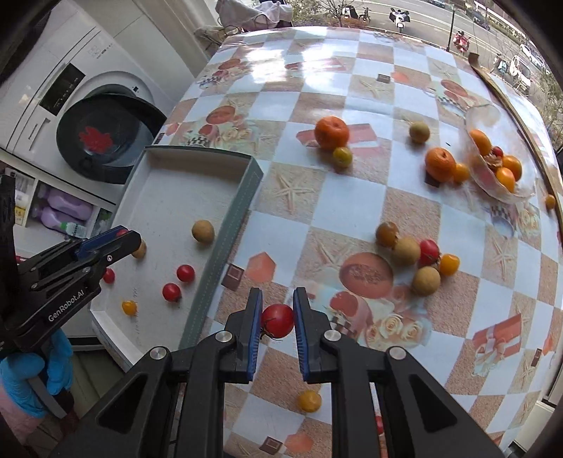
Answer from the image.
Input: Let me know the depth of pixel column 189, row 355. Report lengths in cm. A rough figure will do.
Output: Seen from the camera, pixel column 189, row 355 lies at a depth of 7 cm.
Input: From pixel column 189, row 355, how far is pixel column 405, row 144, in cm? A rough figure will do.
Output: The vector from pixel column 189, row 355 to pixel column 405, row 144 has a length of 27 cm.
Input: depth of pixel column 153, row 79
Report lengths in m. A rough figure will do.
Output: The depth of pixel column 153, row 79 is 0.71 m.
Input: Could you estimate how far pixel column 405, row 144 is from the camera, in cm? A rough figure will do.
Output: Looking through the camera, pixel column 405, row 144 is about 20 cm away.
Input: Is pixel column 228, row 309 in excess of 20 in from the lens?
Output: no
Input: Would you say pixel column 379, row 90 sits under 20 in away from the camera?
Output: yes
